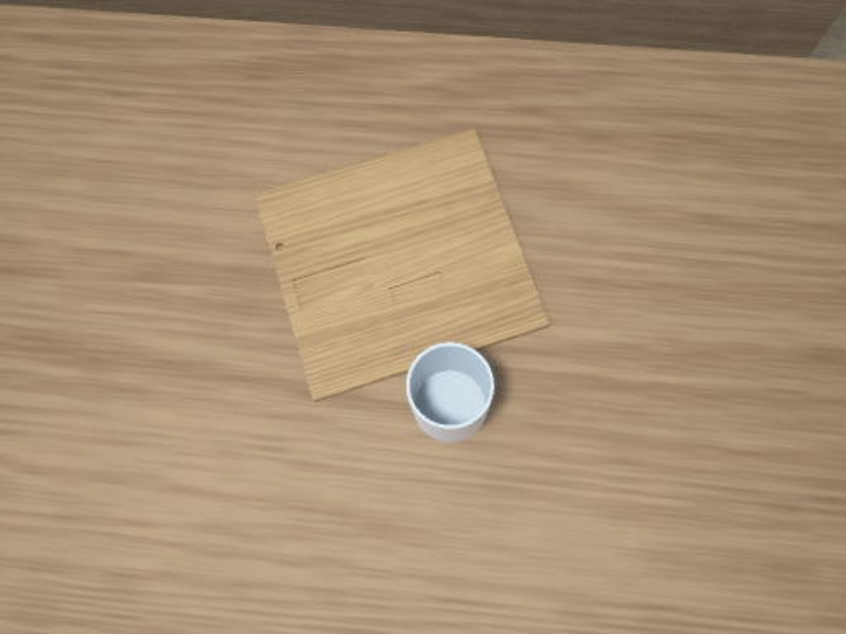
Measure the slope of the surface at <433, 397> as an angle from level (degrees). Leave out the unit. 0
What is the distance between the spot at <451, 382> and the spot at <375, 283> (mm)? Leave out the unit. 105
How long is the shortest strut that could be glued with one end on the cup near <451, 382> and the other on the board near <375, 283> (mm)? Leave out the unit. 7
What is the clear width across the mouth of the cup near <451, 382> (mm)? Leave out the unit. 58
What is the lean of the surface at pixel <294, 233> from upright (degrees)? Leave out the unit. 90
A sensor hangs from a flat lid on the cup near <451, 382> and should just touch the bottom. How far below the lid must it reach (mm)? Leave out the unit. 76
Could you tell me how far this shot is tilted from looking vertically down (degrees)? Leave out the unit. 17
